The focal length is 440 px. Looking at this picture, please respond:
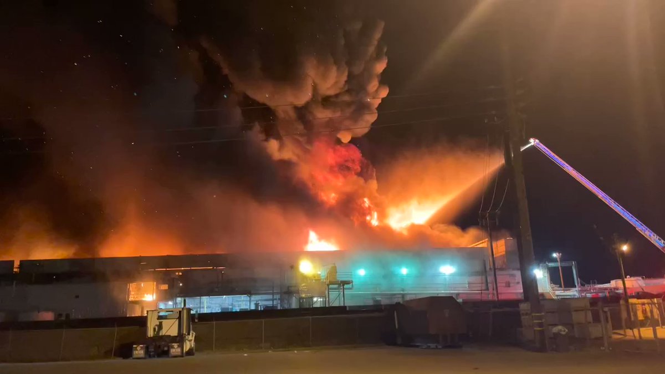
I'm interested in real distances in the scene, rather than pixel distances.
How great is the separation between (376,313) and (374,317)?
27 centimetres

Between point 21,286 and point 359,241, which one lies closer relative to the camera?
point 21,286

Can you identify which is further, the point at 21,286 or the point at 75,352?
the point at 21,286

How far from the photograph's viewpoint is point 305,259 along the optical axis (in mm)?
42219

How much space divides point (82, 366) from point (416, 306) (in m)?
16.2

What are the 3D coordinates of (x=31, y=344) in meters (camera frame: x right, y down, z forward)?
(-15.62, 8.16, 22.72)

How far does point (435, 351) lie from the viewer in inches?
790

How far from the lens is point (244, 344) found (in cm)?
2417

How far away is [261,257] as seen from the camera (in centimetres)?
4281

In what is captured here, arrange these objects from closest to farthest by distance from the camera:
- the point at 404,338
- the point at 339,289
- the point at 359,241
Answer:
the point at 404,338 < the point at 339,289 < the point at 359,241

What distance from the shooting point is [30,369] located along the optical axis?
59.3 feet

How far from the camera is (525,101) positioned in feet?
62.4

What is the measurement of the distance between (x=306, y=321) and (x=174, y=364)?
8493 millimetres

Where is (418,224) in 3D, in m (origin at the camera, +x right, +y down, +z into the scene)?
(10.86, 4.78, 55.59)

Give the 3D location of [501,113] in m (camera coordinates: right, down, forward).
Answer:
(7.53, -3.29, 19.56)

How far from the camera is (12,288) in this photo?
1572 inches

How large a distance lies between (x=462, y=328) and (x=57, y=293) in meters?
36.2

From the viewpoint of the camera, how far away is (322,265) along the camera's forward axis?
43062 mm

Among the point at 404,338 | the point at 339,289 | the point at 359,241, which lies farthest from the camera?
the point at 359,241

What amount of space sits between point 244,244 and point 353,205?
1387cm

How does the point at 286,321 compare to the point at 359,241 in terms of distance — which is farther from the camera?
the point at 359,241

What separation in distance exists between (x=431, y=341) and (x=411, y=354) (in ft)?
13.2

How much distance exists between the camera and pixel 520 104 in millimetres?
19016
